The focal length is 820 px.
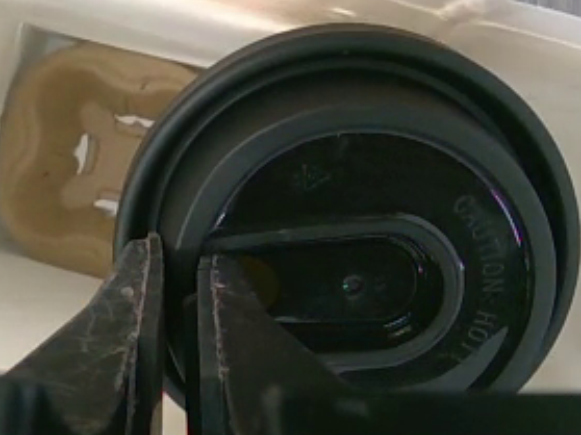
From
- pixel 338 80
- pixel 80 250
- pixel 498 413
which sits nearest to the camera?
pixel 498 413

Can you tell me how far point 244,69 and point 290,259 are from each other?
34 millimetres

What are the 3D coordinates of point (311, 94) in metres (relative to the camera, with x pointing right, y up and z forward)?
(0.003, 0.021, 0.141)

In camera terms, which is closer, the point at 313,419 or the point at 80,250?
the point at 313,419

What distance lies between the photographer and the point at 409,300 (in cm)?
15.1

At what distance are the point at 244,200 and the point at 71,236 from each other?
0.849 feet

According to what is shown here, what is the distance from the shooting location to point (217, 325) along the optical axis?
0.335 ft

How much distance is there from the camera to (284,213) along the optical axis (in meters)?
0.14

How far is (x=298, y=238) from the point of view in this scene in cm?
14.2

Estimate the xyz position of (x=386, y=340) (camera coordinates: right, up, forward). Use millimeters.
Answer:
(17, -22, 151)

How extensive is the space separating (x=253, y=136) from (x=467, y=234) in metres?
0.04

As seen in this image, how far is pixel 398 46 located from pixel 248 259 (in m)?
0.05

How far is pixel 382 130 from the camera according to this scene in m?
0.14

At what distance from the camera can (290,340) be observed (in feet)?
0.32

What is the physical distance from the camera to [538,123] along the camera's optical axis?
0.474 ft

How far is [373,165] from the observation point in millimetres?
142

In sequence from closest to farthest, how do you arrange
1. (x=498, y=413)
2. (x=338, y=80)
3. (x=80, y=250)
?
(x=498, y=413) → (x=338, y=80) → (x=80, y=250)

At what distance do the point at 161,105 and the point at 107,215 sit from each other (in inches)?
2.51

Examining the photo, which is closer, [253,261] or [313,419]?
[313,419]

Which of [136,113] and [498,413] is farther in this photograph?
[136,113]

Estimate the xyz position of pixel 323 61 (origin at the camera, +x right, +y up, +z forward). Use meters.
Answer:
(0.006, 0.028, 0.146)

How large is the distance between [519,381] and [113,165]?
295mm

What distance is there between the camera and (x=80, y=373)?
0.08 m
